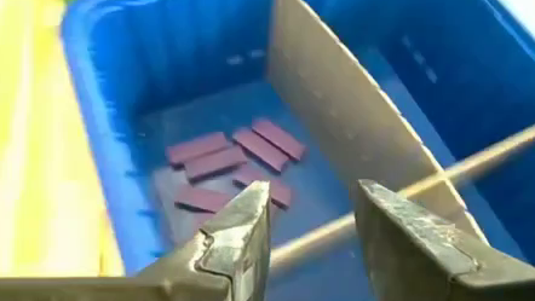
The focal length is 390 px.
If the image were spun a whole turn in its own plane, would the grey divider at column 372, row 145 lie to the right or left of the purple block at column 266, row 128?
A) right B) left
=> A
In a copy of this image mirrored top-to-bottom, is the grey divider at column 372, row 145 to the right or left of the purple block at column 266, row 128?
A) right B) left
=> A
